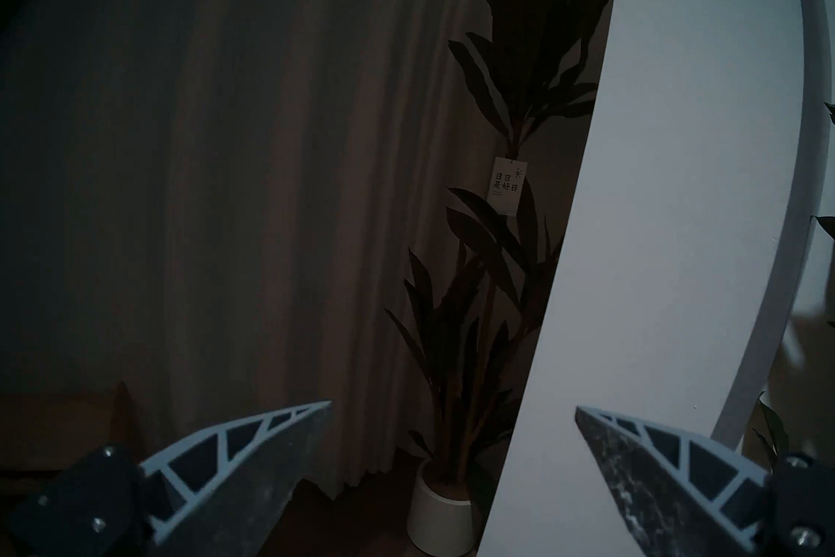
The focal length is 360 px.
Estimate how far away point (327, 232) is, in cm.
89.2
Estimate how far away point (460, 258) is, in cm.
89.6
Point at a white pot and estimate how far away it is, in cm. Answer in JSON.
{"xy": [441, 522], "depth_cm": 91.7}
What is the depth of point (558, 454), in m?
0.41
